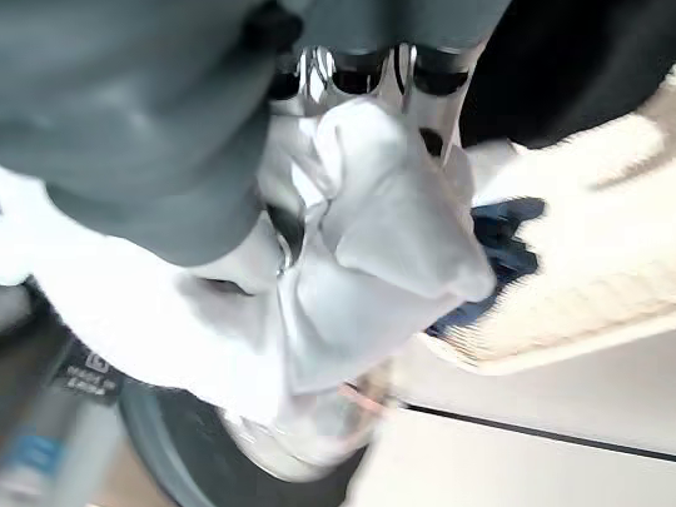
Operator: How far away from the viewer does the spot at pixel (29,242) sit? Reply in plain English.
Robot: Looking through the camera, the spot at pixel (29,242) is about 8.9 cm away.
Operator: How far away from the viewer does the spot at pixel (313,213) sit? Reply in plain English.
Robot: Looking through the camera, the spot at pixel (313,213) is about 10.2 cm away.
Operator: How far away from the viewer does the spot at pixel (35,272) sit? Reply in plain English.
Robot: Looking through the camera, the spot at pixel (35,272) is about 9.3 cm away.
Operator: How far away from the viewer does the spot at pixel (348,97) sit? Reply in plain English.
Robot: Looking through the camera, the spot at pixel (348,97) is about 10.8 cm away.
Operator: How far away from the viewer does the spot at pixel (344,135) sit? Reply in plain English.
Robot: Looking through the camera, the spot at pixel (344,135) is about 9.8 cm away.
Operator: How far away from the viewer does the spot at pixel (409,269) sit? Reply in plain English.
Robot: Looking through the camera, the spot at pixel (409,269) is about 9.4 cm away.
